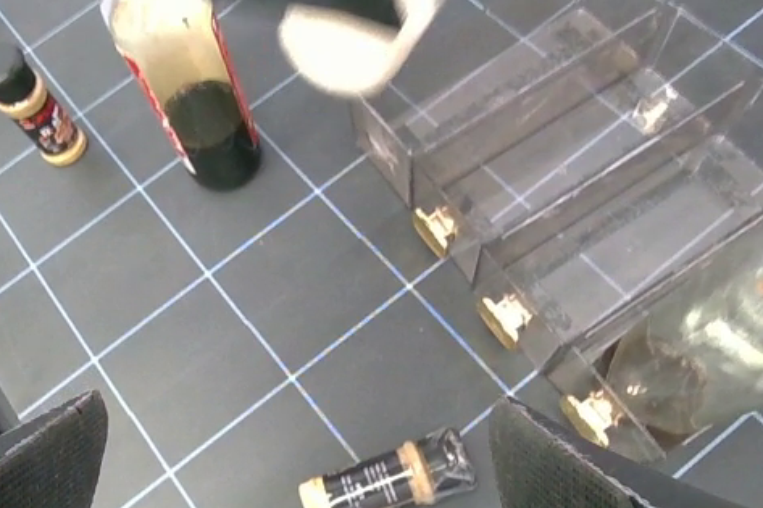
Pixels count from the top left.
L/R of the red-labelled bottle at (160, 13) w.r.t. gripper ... left
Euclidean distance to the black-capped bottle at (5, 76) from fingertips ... 420 mm
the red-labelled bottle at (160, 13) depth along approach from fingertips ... 287 mm
